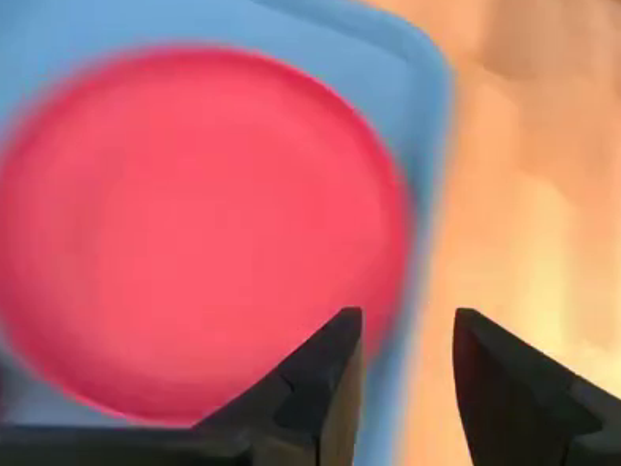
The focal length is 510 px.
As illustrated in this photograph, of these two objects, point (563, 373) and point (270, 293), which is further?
point (270, 293)

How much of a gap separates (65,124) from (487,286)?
0.990 ft

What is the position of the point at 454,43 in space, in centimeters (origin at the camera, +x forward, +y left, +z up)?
(46.2, -13.3, 17.4)

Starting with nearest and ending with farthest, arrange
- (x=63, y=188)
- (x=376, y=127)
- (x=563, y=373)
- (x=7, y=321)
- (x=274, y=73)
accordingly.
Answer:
(x=563, y=373)
(x=7, y=321)
(x=63, y=188)
(x=274, y=73)
(x=376, y=127)

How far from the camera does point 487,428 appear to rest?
81 mm

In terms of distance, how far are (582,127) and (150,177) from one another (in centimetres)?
37.1

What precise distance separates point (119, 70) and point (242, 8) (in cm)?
13.3

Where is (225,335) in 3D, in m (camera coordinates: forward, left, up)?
(0.315, 0.051, -0.062)

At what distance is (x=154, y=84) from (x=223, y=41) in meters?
0.08

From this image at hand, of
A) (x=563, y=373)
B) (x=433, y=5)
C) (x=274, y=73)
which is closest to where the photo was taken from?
(x=563, y=373)

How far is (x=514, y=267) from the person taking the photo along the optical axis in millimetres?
376

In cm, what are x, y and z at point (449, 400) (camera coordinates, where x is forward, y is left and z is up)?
(32.7, -9.2, -11.0)

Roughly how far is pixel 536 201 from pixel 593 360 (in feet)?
0.43

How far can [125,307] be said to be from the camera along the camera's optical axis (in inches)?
12.24

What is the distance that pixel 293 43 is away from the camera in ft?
1.39

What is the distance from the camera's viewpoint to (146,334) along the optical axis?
0.31 meters

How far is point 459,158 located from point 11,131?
0.31 meters

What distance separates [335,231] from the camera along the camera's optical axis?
353 millimetres

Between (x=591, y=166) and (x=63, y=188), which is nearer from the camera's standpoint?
(x=63, y=188)

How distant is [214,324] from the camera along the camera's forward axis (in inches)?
12.46

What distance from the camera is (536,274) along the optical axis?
0.38 metres

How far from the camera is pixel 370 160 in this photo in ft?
1.18

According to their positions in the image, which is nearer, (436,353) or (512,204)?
(436,353)
